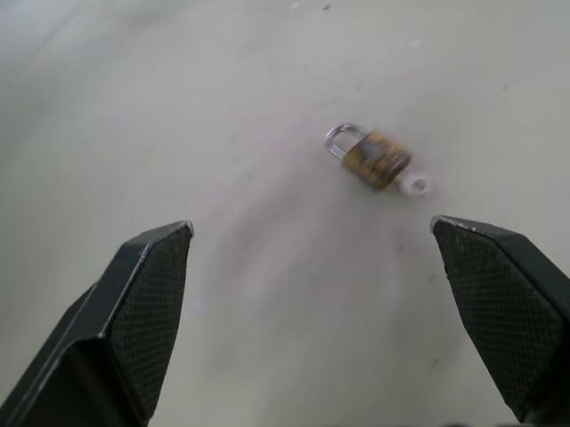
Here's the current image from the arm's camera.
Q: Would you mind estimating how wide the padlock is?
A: 18 millimetres
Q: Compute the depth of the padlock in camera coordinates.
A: 133 millimetres
